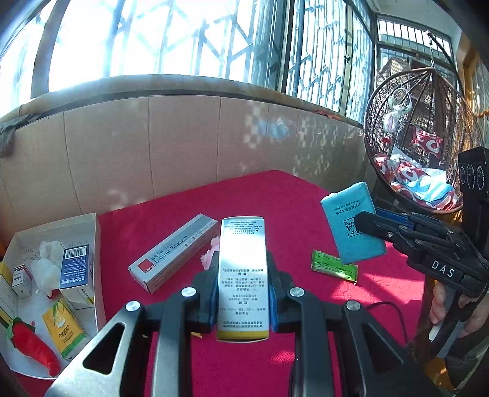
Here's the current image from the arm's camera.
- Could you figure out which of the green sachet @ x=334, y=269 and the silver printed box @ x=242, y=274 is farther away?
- the green sachet
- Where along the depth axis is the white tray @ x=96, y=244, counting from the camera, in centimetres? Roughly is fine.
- about 24 centimetres
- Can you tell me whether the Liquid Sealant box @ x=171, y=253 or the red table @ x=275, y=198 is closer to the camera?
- the Liquid Sealant box
